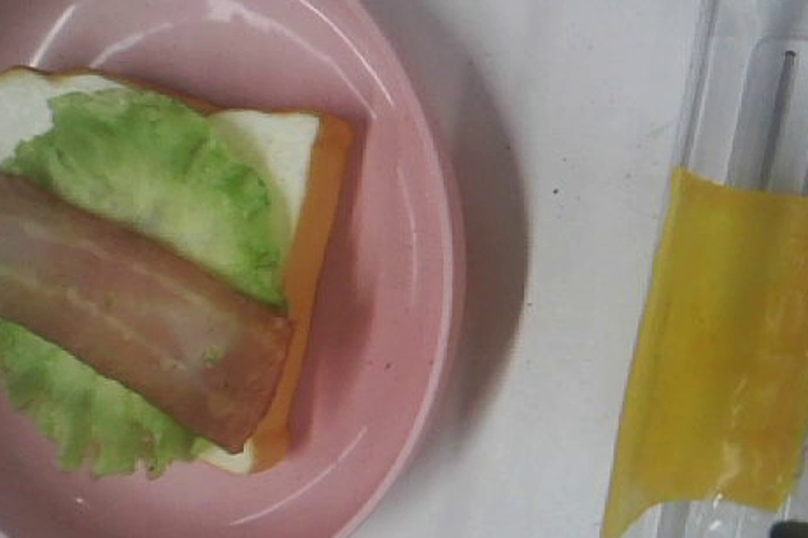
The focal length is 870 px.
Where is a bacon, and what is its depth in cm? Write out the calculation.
Location: (102, 291)
Opposite edges: (76, 356), (146, 237)
Size in the image = √((146 - 76)² + (356 - 237)²) = 138 px
True size ≈ 4.5 cm
Depth = focal length × true size / size in the image = 870 × 4.5 / 138 = 28.4 cm
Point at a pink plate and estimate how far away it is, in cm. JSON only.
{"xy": [235, 42], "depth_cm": 27.5}
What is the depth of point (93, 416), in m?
0.277
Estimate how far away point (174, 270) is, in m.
0.261
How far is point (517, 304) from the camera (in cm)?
26.0
